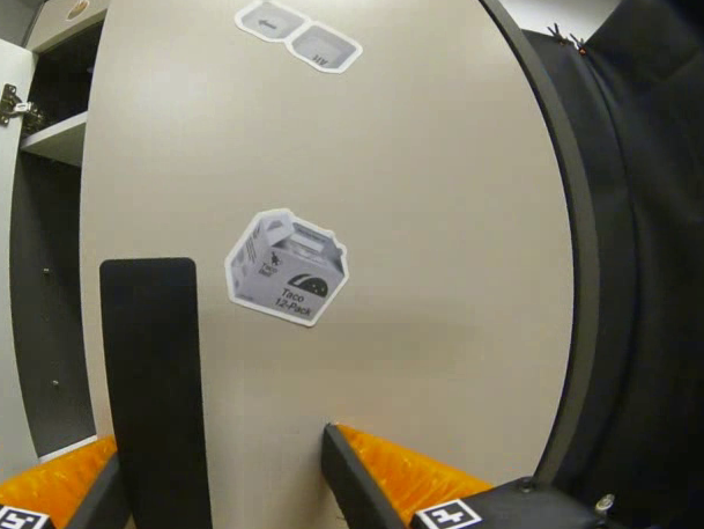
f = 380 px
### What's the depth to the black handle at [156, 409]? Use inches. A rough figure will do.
4 inches

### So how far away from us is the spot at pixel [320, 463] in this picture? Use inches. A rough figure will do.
6 inches

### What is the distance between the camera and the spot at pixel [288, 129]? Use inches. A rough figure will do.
6 inches

